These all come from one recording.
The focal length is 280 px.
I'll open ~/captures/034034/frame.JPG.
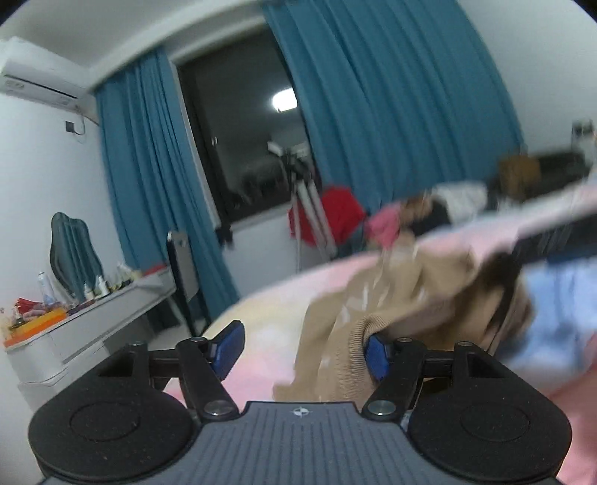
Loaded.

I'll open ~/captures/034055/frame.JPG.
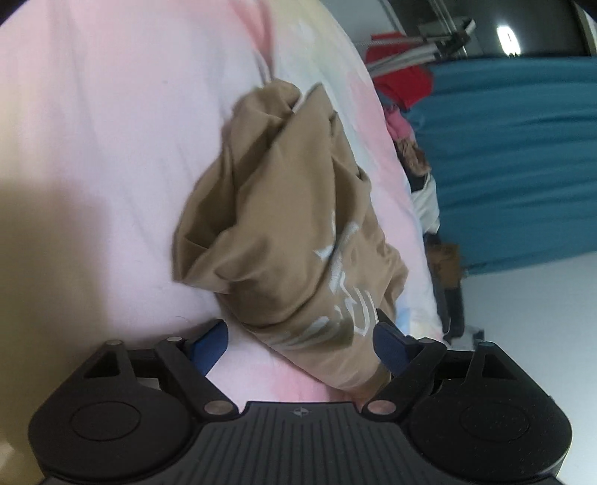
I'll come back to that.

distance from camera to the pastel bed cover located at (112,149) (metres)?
0.09 meters
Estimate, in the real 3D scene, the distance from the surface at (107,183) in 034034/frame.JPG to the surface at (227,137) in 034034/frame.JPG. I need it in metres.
0.97 meters
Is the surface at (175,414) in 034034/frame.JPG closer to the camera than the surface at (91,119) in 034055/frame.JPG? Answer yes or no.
yes
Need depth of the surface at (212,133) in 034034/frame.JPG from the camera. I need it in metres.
1.80 meters
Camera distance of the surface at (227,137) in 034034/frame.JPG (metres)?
1.81 meters
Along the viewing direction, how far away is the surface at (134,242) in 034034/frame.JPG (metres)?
1.72 meters
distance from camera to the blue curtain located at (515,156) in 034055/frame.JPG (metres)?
1.28 meters
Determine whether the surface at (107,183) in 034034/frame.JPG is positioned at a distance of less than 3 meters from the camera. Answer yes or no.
yes
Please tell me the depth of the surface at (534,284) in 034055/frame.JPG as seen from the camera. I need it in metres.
1.57 meters
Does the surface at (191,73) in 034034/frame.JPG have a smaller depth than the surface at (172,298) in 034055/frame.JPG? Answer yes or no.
no
